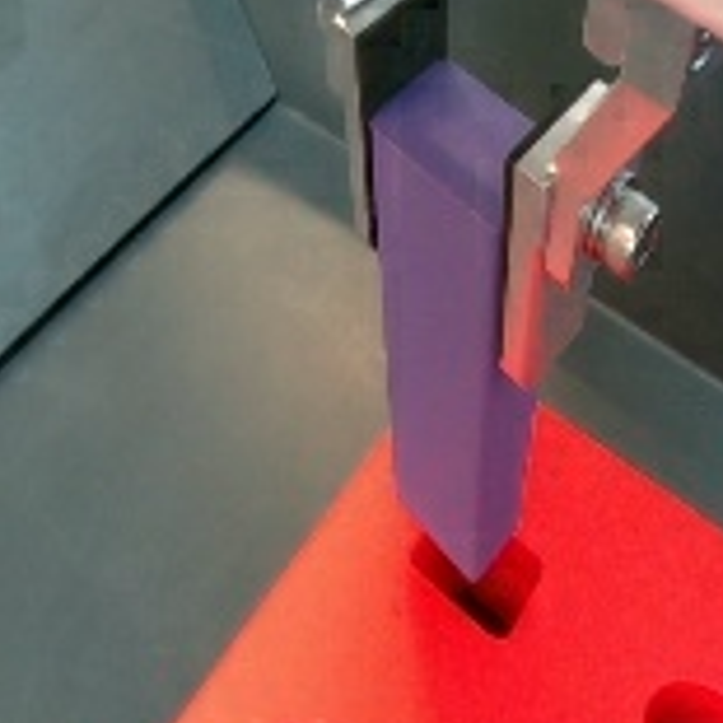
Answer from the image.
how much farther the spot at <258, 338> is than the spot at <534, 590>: 118 millimeters
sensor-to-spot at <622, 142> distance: 105 millimeters
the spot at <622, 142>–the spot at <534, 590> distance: 142 millimeters
